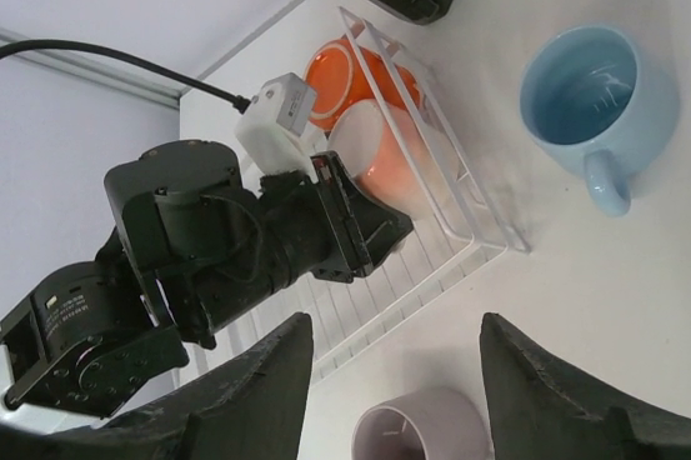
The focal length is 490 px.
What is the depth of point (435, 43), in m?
0.544
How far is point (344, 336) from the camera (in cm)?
58.6
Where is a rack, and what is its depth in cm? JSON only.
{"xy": [365, 306], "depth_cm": 56.9}
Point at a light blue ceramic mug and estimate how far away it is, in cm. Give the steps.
Position in the image: (597, 104)
Opposite edges: (542, 50), (651, 159)
Apparent size = sqrt((651 - 542)^2 + (159 - 50)^2) = 154 px
Actual size ≈ 12.0 cm
Distance = focal length * actual size / apparent size = 490 * 12.0 / 154 = 38.2 cm
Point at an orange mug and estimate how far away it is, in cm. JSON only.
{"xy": [334, 73], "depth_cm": 44.1}
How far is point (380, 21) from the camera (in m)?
0.602
